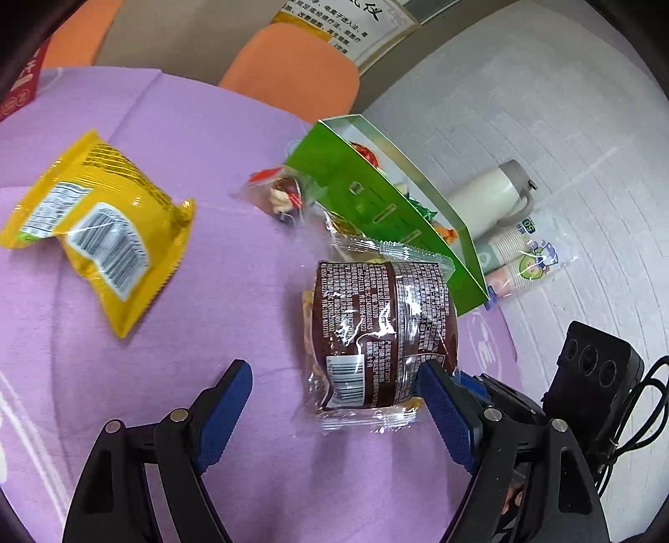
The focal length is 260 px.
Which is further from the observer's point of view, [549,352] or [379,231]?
[549,352]

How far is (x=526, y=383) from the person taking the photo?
0.490 metres

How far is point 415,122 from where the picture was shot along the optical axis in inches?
29.10

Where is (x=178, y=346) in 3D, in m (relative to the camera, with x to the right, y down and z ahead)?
(-0.079, 0.027, 0.110)

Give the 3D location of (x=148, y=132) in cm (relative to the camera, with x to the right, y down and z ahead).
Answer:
(-16.4, -14.1, 14.6)

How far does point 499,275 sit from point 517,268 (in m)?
0.046

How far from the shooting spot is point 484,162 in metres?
0.578

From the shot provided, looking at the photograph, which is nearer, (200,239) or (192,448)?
(192,448)

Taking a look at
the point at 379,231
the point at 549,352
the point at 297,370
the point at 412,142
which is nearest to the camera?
the point at 297,370

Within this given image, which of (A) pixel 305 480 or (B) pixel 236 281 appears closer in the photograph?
(A) pixel 305 480

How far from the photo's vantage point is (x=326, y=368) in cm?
12.6

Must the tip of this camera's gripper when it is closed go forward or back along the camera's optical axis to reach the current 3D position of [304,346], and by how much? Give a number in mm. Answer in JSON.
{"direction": "forward", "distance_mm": 32}

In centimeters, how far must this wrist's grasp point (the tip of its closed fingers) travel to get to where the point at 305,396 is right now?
3.5

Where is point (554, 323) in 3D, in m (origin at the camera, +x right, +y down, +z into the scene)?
(0.524, 0.072, 0.451)

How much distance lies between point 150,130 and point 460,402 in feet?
0.943

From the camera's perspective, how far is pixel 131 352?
92 millimetres

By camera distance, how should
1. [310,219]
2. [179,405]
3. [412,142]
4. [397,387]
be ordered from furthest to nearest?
1. [412,142]
2. [310,219]
3. [397,387]
4. [179,405]

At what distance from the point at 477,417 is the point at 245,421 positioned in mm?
107

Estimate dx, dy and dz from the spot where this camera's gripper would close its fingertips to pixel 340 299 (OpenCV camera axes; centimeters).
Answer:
(0.2, -3.2, 0.2)

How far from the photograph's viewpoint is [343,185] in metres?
0.238

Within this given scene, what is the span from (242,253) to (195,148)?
0.388ft

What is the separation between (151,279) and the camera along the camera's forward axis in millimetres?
99

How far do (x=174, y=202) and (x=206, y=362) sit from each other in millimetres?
111

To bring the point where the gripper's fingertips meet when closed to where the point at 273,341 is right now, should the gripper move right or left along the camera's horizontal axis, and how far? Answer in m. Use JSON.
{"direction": "left", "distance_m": 0.037}

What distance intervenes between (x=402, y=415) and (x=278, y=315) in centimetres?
10.0

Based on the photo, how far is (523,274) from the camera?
0.454 metres

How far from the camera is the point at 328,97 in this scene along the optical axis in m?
0.542
